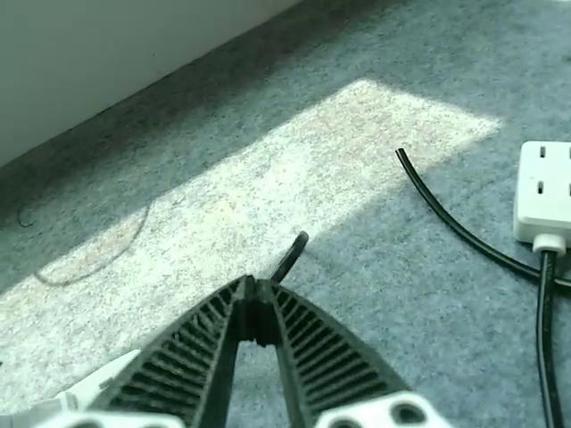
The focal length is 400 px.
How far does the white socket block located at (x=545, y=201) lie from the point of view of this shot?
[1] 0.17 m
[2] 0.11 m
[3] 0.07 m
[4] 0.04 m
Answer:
[1]
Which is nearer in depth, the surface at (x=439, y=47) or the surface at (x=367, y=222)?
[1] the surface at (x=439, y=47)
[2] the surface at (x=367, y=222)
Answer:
[2]
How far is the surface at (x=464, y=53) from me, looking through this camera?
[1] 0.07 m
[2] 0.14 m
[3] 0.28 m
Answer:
[3]
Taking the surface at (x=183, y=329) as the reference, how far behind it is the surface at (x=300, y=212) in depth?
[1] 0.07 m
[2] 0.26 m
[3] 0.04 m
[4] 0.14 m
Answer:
[4]
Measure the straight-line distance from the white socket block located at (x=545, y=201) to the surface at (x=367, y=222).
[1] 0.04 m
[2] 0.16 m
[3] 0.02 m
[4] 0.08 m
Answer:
[4]
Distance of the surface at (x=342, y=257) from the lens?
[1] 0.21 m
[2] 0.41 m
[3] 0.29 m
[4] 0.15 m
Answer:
[1]
